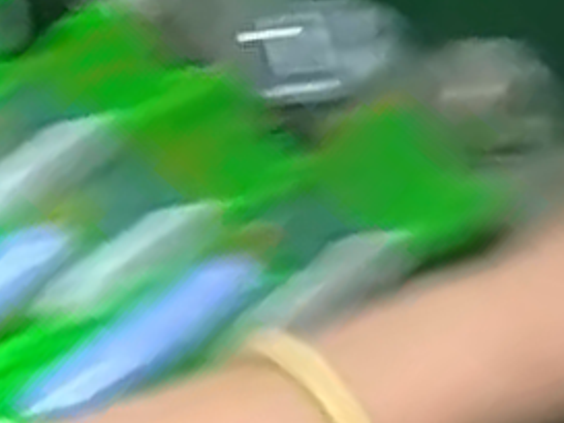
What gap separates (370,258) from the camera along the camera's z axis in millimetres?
441

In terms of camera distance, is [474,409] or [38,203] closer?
[474,409]

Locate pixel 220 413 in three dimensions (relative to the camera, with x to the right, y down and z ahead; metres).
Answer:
(-0.013, 0.044, 0.355)

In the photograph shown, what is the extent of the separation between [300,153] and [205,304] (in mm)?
63

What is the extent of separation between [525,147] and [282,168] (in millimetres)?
78

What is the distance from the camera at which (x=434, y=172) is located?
47.7 centimetres

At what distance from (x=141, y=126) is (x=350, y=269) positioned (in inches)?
3.52

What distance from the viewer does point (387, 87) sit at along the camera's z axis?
1.630ft

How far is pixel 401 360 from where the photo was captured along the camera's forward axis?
36.8cm

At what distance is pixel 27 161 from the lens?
0.486m

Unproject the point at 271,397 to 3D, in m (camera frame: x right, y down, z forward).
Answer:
(-0.002, 0.041, 0.358)

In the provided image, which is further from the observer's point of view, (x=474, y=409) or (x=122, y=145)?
(x=122, y=145)

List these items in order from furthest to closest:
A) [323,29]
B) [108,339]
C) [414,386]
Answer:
1. [323,29]
2. [108,339]
3. [414,386]

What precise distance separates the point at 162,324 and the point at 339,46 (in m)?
0.115

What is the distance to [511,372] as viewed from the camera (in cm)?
36.7

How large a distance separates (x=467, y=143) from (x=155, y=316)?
0.112m

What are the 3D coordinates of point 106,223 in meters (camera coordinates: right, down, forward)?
(-0.050, 0.003, 0.465)

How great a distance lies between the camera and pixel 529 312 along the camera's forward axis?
369 millimetres

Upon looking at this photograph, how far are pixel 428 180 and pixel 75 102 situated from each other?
114mm

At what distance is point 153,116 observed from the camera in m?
0.494

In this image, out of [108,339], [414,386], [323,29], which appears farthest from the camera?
[323,29]

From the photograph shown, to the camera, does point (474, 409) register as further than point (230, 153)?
No

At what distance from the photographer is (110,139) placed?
1.604 feet
